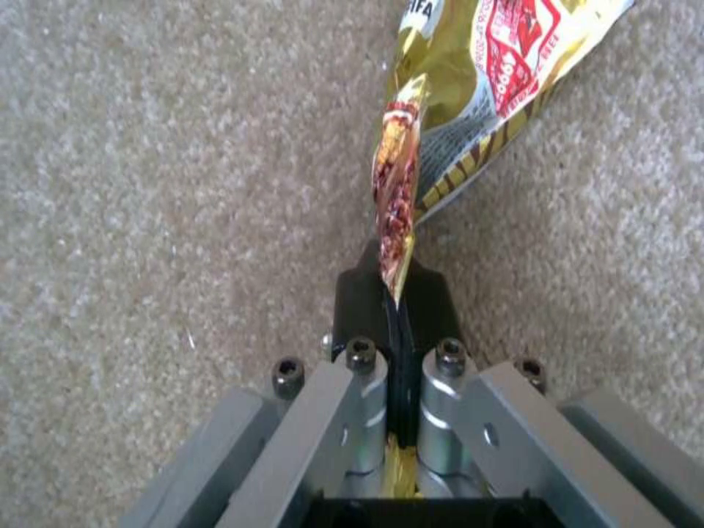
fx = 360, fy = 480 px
In this picture, how far from the camera is point (x=258, y=282)? Measure in cm. Format: JSON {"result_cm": 13.3}
How far does point (x=26, y=55) lie from the point of view of this shot? Measure in cm. Format: JSON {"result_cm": 13.7}
i need the depth for point (x=135, y=485)
Measure in cm. Format: JSON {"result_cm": 13.4}
